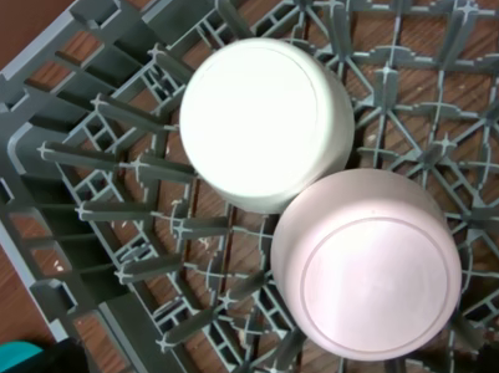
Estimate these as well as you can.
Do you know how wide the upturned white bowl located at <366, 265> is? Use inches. 3.9 in.
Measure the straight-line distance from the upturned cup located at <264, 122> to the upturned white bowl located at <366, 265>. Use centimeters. 10.2 cm.
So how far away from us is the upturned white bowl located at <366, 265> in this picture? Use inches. 8.6 in.
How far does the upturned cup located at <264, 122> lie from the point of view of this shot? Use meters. 0.239 m.
